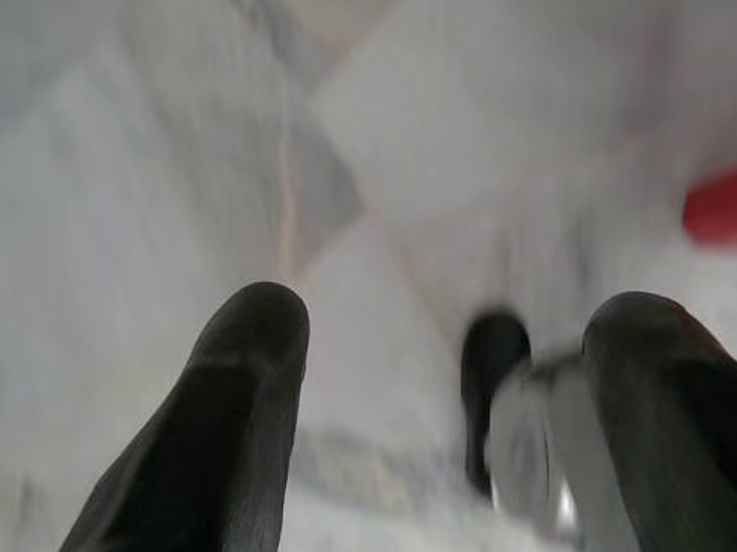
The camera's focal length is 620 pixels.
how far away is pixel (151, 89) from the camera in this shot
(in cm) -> Roughly 67.0 cm from the viewpoint.
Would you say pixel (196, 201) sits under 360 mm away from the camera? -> No
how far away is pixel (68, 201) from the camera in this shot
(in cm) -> Roughly 67.2 cm from the viewpoint.
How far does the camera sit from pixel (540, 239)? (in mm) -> 630 mm from the camera.
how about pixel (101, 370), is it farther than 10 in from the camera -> Yes
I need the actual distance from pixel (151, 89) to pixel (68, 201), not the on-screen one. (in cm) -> Around 14.9 cm, point to point.
